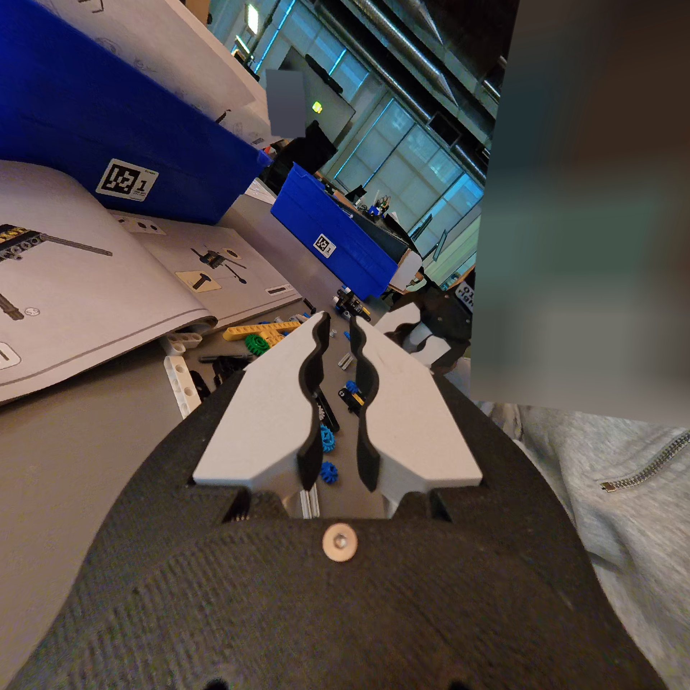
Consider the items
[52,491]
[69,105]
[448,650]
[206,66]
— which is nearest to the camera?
[448,650]

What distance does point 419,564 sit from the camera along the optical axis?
1.87 inches

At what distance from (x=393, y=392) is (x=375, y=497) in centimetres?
16.2

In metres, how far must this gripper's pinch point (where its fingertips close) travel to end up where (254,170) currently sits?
0.260

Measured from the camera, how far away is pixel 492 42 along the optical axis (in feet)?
11.165

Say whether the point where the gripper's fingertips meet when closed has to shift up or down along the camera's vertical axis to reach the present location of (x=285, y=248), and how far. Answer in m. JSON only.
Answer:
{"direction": "up", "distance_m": 0.150}

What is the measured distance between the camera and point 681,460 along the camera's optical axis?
0.204 m

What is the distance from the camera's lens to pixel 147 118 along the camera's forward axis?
0.193m

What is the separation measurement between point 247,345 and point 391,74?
6457 millimetres

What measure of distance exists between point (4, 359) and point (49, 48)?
146 millimetres

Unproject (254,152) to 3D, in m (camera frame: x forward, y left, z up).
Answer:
(0.293, 0.092, 0.194)

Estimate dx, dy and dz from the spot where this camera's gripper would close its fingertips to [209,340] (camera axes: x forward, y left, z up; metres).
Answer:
(0.056, 0.098, -0.011)

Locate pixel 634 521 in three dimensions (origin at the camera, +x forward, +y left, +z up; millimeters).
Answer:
(201, -201, -123)

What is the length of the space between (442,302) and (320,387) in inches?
7.68

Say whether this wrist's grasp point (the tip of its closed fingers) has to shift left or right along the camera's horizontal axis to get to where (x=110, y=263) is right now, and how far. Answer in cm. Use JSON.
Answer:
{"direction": "left", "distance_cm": 13.1}

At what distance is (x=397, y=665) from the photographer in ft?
0.125

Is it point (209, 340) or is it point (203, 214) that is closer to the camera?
point (209, 340)

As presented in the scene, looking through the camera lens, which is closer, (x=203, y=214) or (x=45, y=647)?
(x=45, y=647)

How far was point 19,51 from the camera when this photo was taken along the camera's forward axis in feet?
0.424

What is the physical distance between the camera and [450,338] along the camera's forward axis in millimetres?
336

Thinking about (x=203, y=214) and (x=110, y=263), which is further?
(x=203, y=214)

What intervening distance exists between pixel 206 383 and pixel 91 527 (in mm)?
87

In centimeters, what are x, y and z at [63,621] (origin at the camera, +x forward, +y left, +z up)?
(4.4, 4.3, -4.2)

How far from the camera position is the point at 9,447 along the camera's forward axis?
0.332ft

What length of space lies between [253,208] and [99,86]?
385 millimetres

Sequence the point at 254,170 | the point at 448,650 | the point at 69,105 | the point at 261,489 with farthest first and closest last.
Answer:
the point at 254,170, the point at 69,105, the point at 261,489, the point at 448,650

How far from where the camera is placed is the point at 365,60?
500.0cm
